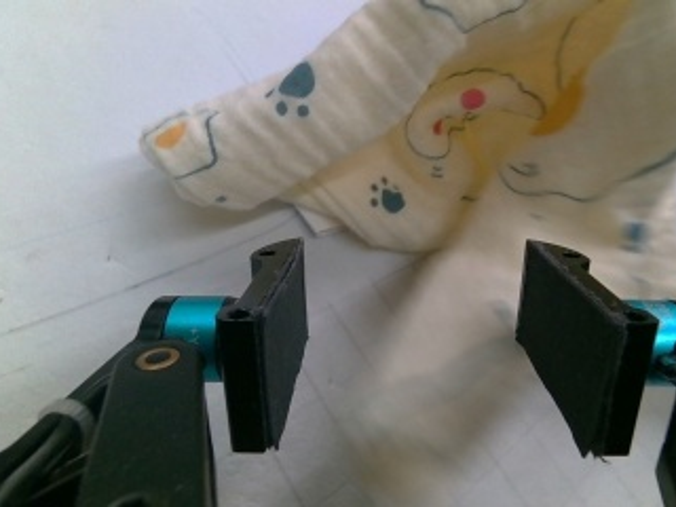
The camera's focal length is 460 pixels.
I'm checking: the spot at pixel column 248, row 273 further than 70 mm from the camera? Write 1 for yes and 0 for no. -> 1
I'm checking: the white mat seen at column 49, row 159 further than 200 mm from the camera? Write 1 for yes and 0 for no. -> 0
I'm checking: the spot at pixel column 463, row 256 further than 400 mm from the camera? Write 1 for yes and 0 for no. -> 0
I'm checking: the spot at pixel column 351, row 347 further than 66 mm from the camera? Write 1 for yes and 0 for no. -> 1
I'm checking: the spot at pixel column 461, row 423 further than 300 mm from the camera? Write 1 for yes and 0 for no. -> 0
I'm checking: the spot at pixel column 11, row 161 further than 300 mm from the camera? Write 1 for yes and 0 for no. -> 0
